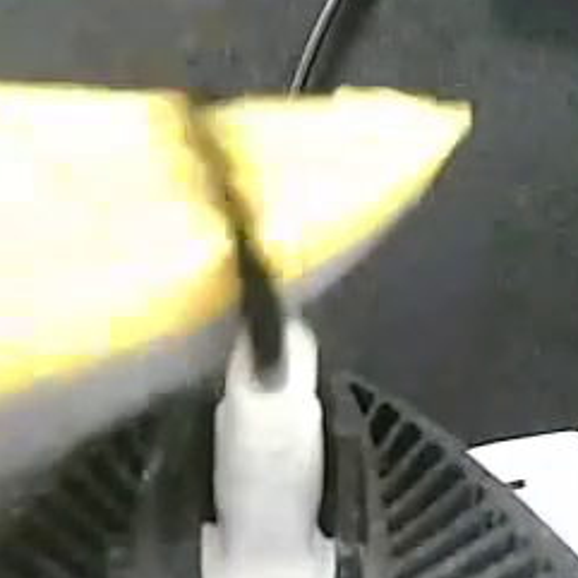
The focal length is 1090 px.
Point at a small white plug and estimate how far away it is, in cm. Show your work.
Location: (269, 555)
Opposite edges: (214, 470), (322, 470)
Span in pixels = 322 - 214 = 108 px
Actual span ~ 1.2 cm
Depth = focal length * actual span / span in pixels = 1090 * 1.2 / 108 = 12.1 cm
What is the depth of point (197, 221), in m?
0.085
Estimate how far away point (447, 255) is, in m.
0.239
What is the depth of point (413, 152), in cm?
9.9
